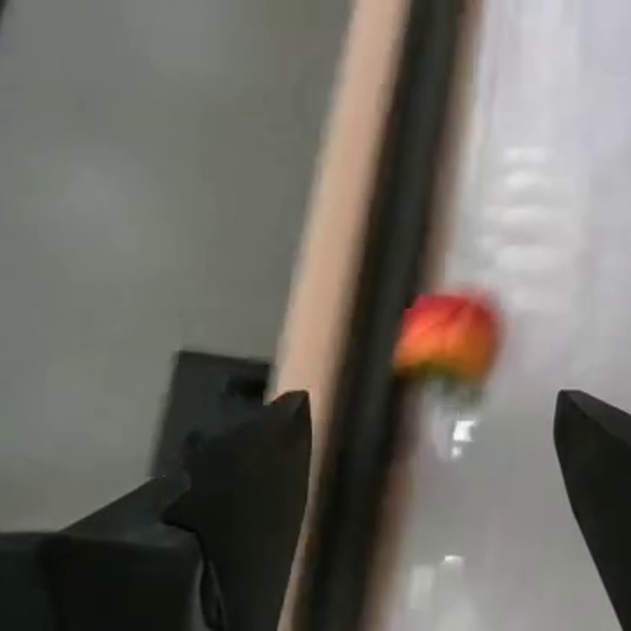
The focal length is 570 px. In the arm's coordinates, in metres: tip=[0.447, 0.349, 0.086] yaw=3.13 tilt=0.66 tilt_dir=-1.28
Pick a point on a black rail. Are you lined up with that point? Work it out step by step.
Black rail: at (402, 212)
Going straight down, the gripper lands at: (467, 444)
Gap right in the image ≈ -0.016 m
Gap up in the image ≈ 0.073 m
Image right, in the arm's axes = (cos(yaw), sin(yaw)) = (cos(3.13), sin(3.13)) = (-1.000, 0.012)
Image up, in the arm's axes = (-sin(yaw), cos(yaw)) = (-0.012, -1.000)
Move = gap right · image right + gap up · image up = -0.016 · (-1.000, 0.012) + 0.073 · (-0.012, -1.000) = (0.015, -0.073) m
Target = tip + move = (0.447, 0.349) + (0.015, -0.073) = (0.462, 0.276) m
Length of the move = √(0.015² + (-0.073)²) = 0.075 m
Lined up (within 0.02 m)? 0.075 ≥ 0.02, so no
